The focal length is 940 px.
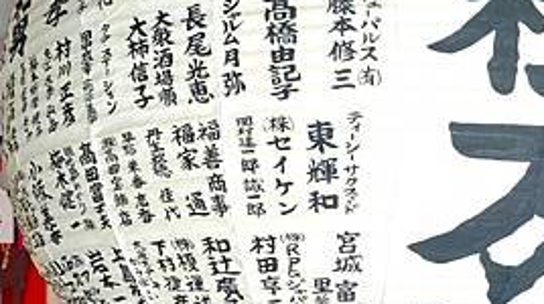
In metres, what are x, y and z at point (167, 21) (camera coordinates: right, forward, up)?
(-0.09, 0.81, 0.11)

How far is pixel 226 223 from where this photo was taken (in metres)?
0.78

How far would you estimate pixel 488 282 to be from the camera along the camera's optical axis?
2.66 feet

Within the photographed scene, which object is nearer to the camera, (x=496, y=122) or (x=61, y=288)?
(x=496, y=122)

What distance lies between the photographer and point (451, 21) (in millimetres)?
777

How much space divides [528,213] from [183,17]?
0.33 m

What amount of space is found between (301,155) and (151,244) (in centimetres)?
17

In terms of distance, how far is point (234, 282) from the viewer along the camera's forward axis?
799mm

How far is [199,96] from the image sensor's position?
2.56ft

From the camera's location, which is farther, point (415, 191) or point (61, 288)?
point (61, 288)

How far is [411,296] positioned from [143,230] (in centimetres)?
24

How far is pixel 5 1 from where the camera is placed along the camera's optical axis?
2044mm

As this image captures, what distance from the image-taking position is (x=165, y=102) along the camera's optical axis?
0.80 meters

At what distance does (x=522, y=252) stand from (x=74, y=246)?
408mm

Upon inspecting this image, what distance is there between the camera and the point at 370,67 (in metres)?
0.76

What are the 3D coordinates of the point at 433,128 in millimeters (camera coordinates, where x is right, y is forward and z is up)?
(125, 755, 18)

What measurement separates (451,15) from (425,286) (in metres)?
0.22

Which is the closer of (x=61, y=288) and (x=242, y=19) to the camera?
(x=242, y=19)

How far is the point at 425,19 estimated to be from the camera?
0.78m

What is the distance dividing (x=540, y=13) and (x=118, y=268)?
430 millimetres

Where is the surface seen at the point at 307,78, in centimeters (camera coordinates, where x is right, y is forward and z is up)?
(3, 76, 6)
